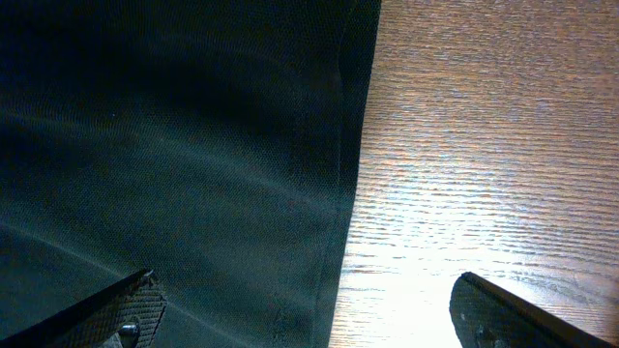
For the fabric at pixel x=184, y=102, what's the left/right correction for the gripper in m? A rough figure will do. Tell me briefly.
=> Looks like 0.05 m to the left.
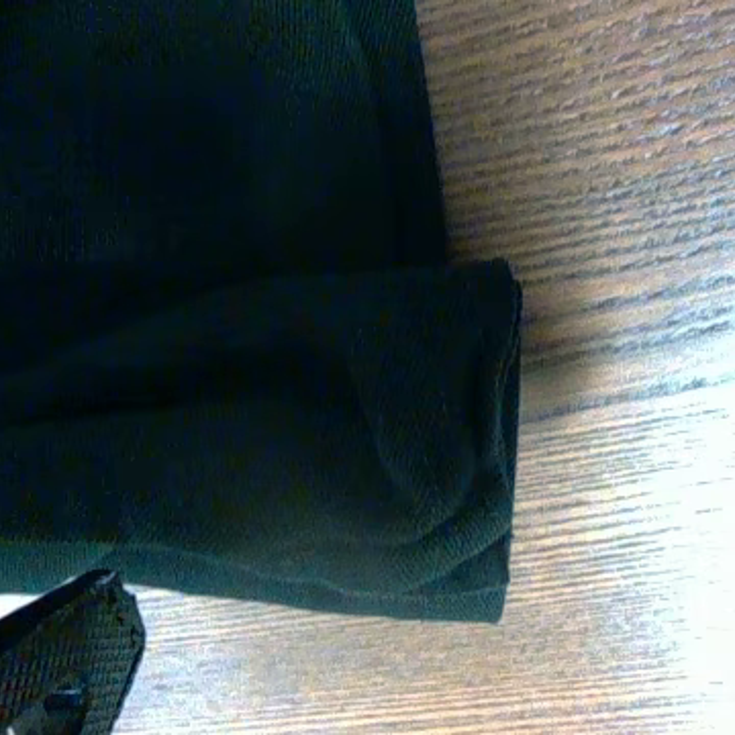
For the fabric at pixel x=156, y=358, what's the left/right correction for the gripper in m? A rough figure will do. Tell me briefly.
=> Looks like 0.06 m to the left.
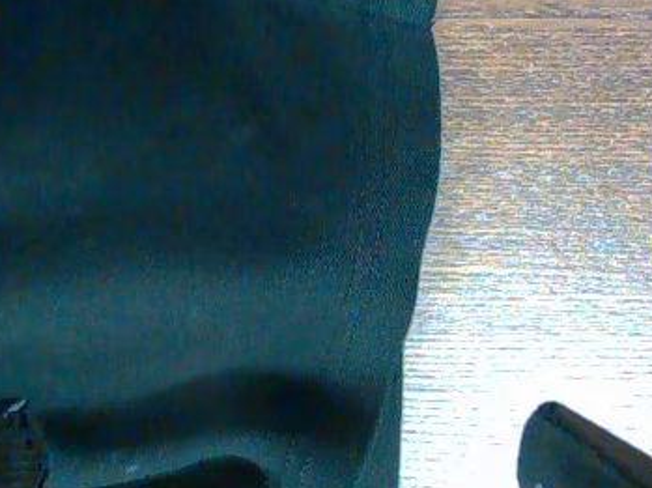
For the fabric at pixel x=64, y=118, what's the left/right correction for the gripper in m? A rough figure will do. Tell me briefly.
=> Looks like 0.06 m to the left.
